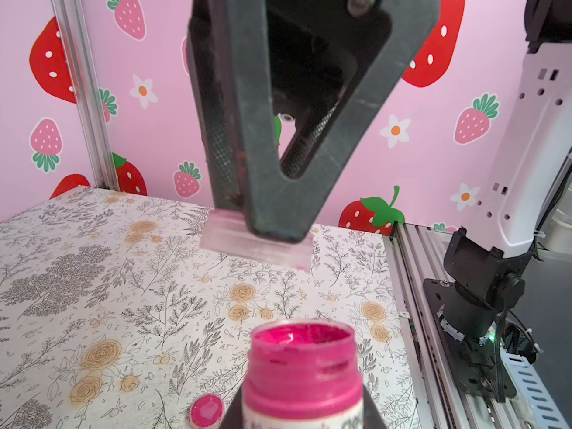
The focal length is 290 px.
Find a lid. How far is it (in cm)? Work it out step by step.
Location: (255, 244)
Edges: (204, 226), (312, 253)
Size in pixels = sqrt((312 - 204)^2 + (253 - 226)^2) = 111 px
Actual size: about 3.4 cm
Depth = focal length * actual size / size in pixels = 290 * 3.4 / 111 = 8.9 cm
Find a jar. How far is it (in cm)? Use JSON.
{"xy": [304, 376], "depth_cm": 6.2}
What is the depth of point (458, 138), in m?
0.583
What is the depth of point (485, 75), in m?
0.531
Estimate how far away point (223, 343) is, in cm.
35.7
